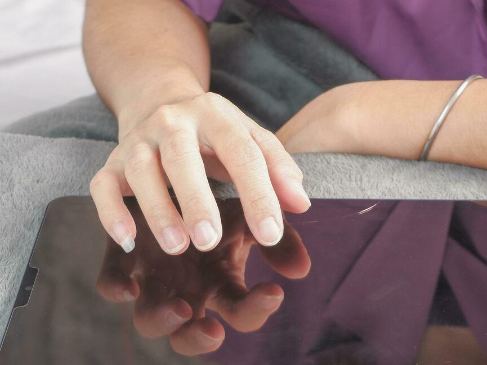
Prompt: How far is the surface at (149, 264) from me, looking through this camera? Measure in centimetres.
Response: 43.8

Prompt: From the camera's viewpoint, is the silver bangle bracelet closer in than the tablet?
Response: no

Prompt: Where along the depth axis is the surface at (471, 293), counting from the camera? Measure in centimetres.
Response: 41.7

